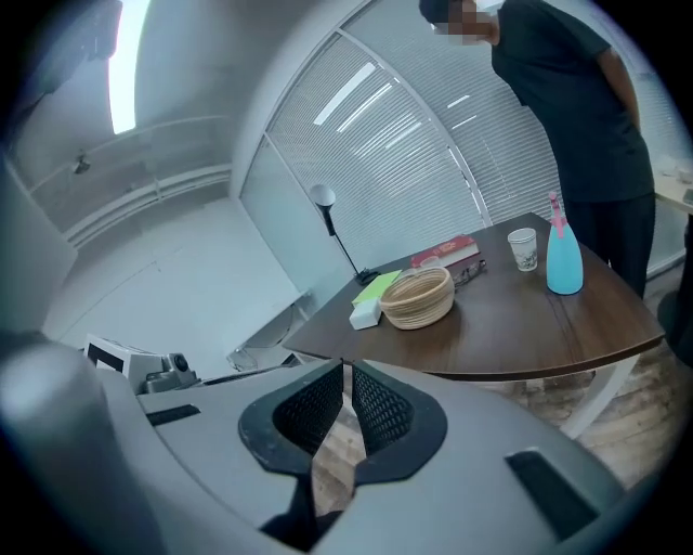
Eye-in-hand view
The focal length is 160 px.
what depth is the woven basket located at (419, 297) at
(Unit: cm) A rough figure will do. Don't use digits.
Thirty-five centimetres
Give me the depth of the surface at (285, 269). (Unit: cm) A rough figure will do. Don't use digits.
Two hundred fourteen centimetres
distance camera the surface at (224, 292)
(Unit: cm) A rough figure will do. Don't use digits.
One hundred seventy centimetres
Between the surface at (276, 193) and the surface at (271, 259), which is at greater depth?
The surface at (271, 259)
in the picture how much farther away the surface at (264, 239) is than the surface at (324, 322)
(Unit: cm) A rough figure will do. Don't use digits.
One hundred twenty-eight centimetres
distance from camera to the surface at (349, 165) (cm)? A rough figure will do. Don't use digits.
Ninety-nine centimetres
